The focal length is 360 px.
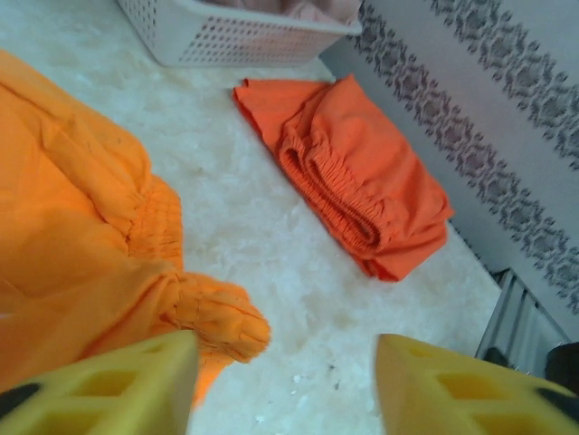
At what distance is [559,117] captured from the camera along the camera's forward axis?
0.522 meters

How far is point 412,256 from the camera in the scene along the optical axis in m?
0.432

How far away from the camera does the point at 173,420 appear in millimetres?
76

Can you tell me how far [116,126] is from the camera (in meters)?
0.265

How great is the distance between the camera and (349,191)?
420 millimetres

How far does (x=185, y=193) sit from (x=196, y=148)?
6.2 cm

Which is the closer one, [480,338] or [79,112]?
[79,112]

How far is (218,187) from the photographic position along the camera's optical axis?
1.200ft

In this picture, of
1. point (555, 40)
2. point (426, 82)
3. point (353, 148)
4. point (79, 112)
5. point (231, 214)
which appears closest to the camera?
point (79, 112)

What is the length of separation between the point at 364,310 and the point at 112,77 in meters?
0.360

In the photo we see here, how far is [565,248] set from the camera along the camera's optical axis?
57.2 centimetres

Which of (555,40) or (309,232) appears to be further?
(555,40)

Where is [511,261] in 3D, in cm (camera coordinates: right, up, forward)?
(40.6, -7.3, 62.8)

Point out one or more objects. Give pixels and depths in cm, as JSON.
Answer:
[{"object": "white basket", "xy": [226, 36], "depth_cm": 39.1}]

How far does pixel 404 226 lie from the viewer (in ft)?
1.471

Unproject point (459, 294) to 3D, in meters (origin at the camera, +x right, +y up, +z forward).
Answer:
(0.251, -0.105, 0.505)

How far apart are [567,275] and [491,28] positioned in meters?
0.416

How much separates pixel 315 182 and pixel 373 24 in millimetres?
402
